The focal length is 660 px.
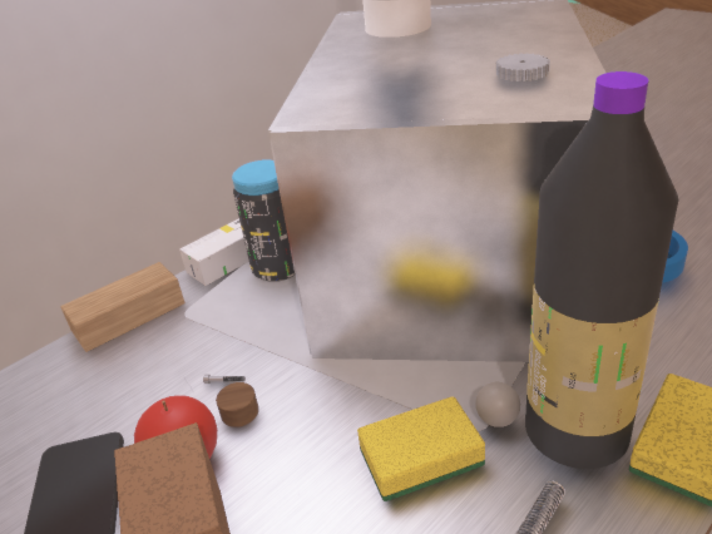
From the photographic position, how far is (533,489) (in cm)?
52.7

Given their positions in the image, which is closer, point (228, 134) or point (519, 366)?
point (519, 366)

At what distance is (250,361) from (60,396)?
193 mm

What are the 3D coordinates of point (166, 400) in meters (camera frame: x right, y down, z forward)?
(-0.162, 0.114, 0.563)

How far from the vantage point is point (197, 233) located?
1223mm

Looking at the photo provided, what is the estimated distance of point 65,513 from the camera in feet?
1.79

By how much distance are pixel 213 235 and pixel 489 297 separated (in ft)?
1.26

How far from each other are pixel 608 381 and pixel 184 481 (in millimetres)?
313

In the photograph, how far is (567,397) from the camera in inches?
19.70

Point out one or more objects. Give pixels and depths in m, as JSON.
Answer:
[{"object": "jar", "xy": [262, 221], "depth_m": 0.742}, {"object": "block", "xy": [123, 306], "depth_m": 0.730}, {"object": "bottle", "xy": [598, 280], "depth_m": 0.431}, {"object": "sponge", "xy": [690, 439], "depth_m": 0.518}]

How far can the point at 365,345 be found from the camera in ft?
2.16

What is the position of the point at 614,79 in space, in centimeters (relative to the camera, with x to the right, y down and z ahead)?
(15.8, -11.4, 39.8)

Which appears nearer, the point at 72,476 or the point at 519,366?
the point at 72,476

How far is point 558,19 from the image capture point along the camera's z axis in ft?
2.36

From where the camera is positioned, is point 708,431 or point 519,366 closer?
point 708,431

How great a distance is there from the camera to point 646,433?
1.729ft

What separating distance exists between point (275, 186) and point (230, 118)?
50.8 centimetres

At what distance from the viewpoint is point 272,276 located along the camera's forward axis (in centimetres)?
78.6
